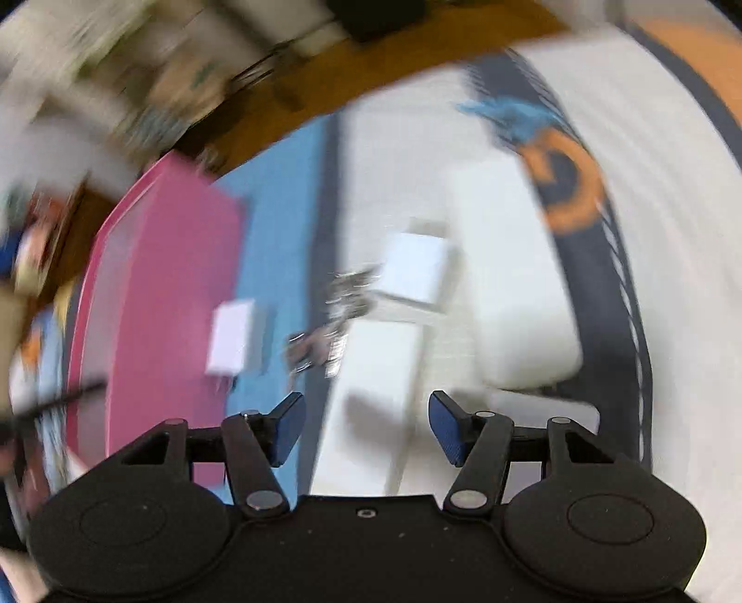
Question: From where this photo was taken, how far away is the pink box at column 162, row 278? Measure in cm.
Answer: It's roughly 24.3 cm from the lens.

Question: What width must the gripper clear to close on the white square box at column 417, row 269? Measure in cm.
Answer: Somewhere near 4.1 cm.

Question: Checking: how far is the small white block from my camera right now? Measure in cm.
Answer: About 25.7 cm.

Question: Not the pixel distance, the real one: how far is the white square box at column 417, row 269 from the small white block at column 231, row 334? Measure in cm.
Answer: The distance is about 15.2 cm.

